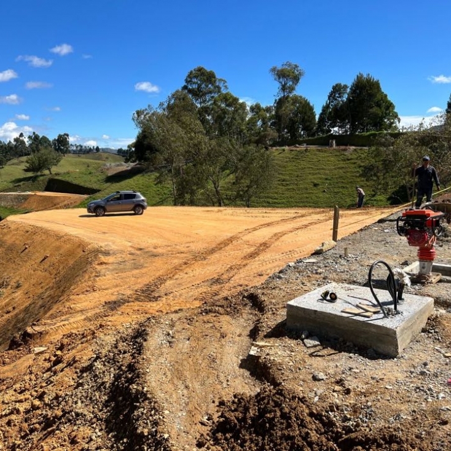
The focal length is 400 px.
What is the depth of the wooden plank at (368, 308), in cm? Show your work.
Opposite edges: (356, 305), (381, 311)
Physical size ~ 37.7 cm
Apparent size = sqrt((381 - 356)**2 + (311 - 305)**2) = 26 px
Distance from the camera = focal length * physical size / apparent size = 400 * 37.7 / 26 = 580.0 cm
